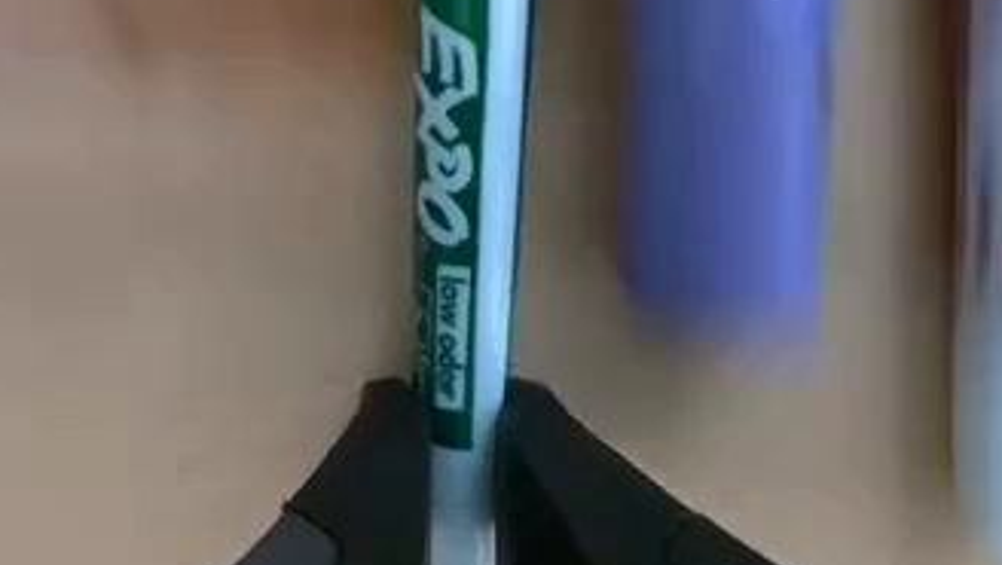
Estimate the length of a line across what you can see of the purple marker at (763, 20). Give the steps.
Physical size ≈ 1.8 cm
Edges: (636, 16), (835, 23)
Size in pixels = √((835 − 636)² + (23 − 16)²) = 199 px
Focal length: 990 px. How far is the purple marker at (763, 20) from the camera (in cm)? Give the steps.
Depth = focal length × physical size ÷ size in pixels = 990 × 1.8 ÷ 199 = 9.0 cm
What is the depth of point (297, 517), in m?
0.073
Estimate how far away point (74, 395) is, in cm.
11.0
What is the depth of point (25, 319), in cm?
10.7
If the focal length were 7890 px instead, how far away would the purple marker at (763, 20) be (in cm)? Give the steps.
Depth = focal length × physical size ÷ size in pixels = 7890 × 1.8 ÷ 199 = 71.4 cm
